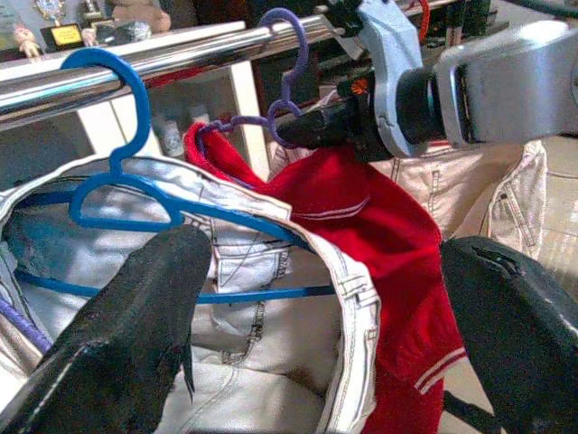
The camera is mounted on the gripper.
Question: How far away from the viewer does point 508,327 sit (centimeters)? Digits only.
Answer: 7

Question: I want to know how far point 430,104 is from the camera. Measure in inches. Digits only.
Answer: 8

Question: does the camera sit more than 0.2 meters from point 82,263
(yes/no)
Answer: yes

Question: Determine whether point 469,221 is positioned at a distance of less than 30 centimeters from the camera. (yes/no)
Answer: no

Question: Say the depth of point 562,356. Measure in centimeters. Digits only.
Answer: 6

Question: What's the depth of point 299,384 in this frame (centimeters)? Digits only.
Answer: 27

